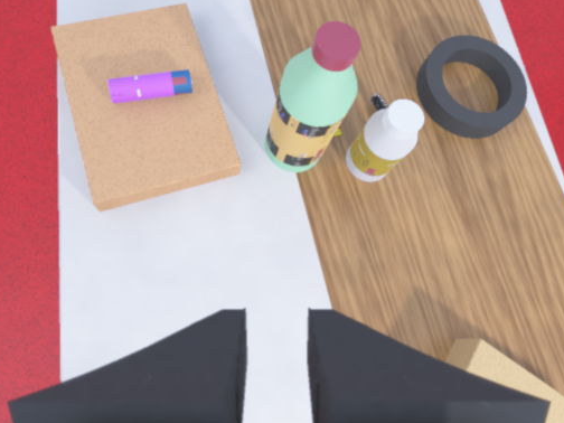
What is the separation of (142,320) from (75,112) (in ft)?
0.620

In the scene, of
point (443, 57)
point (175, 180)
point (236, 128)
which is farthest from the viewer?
point (443, 57)

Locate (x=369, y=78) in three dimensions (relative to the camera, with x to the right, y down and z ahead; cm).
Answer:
(9.3, -14.1, 48.0)

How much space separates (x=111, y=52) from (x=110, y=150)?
99 millimetres

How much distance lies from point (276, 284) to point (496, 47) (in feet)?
1.133

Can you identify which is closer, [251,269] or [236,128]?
[251,269]

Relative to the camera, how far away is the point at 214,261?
15.79 inches

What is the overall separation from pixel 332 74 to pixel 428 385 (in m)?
0.259

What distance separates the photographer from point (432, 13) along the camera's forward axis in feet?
1.700

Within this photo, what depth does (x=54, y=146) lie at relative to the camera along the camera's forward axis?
1234mm

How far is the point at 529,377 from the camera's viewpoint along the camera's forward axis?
0.374m

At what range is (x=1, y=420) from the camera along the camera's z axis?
104.0cm

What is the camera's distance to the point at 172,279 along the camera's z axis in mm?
391

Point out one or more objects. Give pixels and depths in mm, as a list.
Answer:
- battery (150, 86): 389 mm
- box (149, 129): 399 mm
- bottle (385, 140): 377 mm

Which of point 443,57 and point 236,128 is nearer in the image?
point 236,128

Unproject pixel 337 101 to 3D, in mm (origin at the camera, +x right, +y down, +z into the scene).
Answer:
(39, -78, 323)

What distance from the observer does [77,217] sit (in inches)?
15.47

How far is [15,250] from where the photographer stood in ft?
3.754
